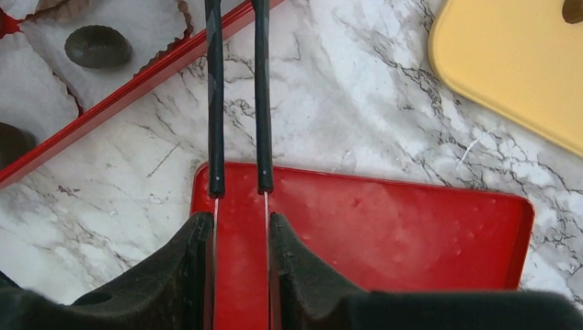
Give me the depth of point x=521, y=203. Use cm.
Looks like 30.8 cm.

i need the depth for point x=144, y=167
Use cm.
The camera is 26.0 cm from point x=144, y=167.

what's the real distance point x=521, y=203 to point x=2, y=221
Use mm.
Roughly 369 mm in a straight line.

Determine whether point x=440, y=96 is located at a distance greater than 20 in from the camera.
No.

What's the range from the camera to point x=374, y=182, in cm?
28.9 cm or so.

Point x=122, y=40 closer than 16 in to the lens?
Yes.

